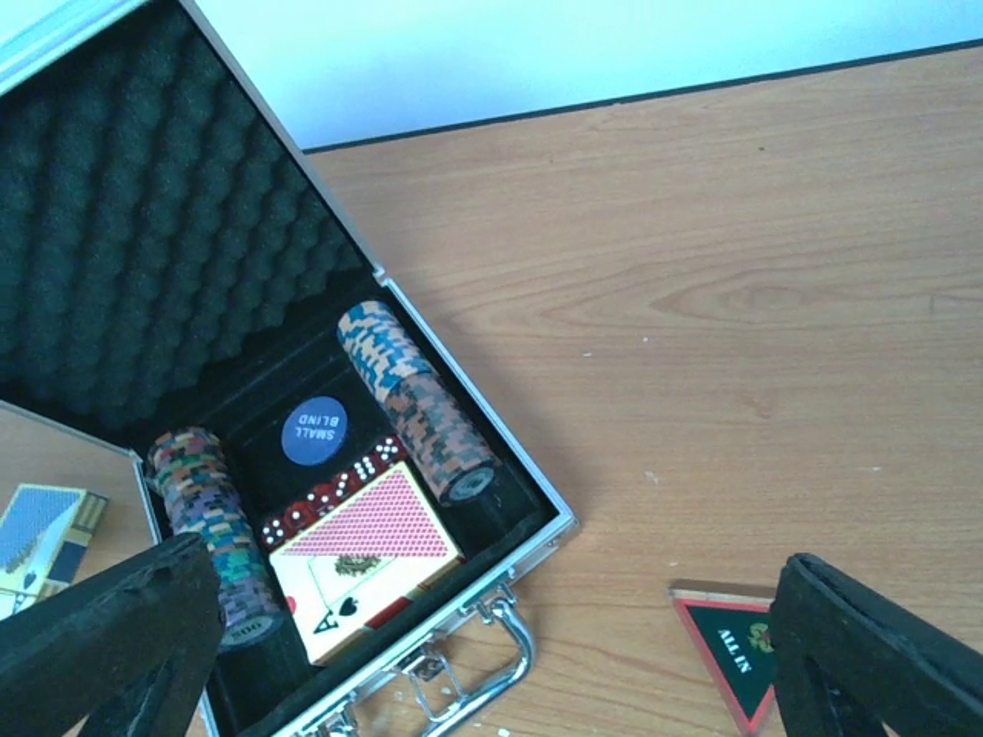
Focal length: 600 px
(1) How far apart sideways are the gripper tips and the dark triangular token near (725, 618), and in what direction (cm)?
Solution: Roughly 10 cm right for the dark triangular token near (725, 618).
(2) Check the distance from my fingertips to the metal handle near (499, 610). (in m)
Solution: approx 0.21 m
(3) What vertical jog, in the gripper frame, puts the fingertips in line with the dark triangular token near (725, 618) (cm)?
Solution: The up/down offset of the dark triangular token near (725, 618) from the tool axis, in the end effector's frame, is 16 cm down.
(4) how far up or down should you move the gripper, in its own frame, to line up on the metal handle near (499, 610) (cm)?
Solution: The TCP, moving up or down in the tool frame to center on the metal handle near (499, 610), needs to go 16 cm down.
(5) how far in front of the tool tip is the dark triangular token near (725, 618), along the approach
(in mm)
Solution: It's 121 mm.
